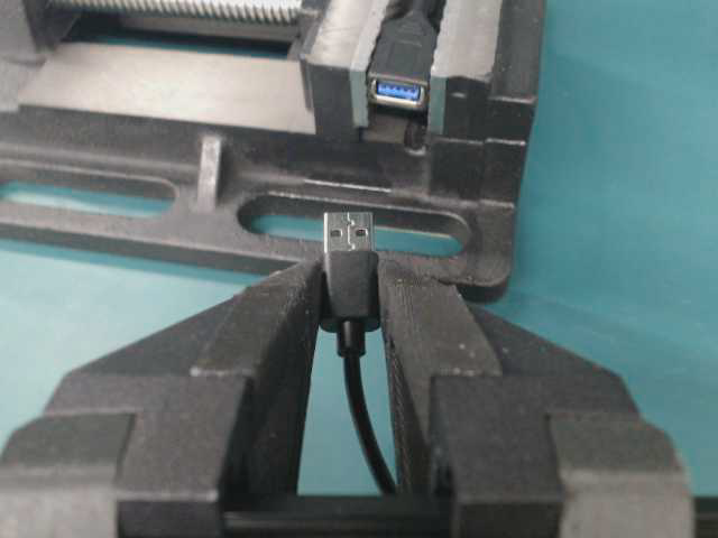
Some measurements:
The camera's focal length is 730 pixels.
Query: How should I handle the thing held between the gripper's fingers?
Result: Hold it by its black plastic housing and avoid bending the cord sharply or twisting the metal tip.
Query: Find the depth of the fixed female connector at (399, 90).
Result: Roughly 9.0 inches.
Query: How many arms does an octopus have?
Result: An octopus has eight arms.
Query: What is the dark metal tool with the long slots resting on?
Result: It is resting on a teal-green surface.
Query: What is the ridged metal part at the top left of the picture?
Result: A threaded screw rod
